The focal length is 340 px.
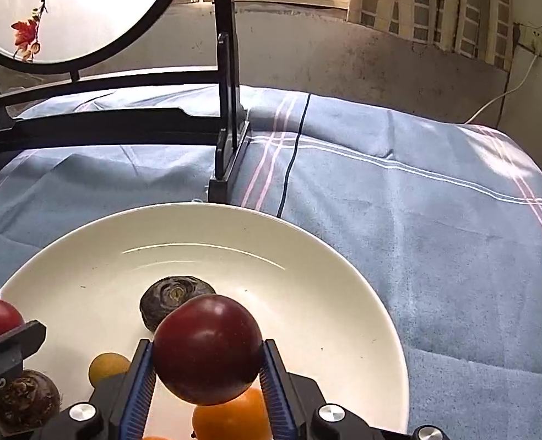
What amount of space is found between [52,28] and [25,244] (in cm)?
23.1

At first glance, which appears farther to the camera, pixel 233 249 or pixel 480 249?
pixel 480 249

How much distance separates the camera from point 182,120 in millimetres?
327

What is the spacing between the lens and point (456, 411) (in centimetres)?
16.6

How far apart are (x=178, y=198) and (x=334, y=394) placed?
225mm

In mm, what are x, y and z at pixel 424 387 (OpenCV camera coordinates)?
(102, 100, 181)

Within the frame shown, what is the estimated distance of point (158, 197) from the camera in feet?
1.032

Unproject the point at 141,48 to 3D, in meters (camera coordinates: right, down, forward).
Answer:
(-0.385, -0.566, 0.937)

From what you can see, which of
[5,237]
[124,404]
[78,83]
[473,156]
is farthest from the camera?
[473,156]

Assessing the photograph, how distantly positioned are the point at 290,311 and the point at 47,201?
0.900ft

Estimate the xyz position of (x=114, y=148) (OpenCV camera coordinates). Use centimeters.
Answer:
(-18.9, -9.3, 38.3)

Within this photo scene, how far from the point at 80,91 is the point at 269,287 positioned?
288 mm

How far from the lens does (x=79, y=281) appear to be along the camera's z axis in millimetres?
210

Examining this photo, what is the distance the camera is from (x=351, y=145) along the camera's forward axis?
1.336ft

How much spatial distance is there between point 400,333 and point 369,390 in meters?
0.064

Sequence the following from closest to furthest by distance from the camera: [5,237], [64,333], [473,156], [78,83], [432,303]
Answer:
[64,333]
[432,303]
[5,237]
[78,83]
[473,156]

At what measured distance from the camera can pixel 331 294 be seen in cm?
20.7

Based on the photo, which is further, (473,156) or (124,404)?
(473,156)

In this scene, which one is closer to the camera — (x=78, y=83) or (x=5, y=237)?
(x=5, y=237)

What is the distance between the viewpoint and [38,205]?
29.4cm

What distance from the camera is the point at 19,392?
0.408 ft

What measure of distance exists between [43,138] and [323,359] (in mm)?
395

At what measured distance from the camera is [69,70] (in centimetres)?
29.4
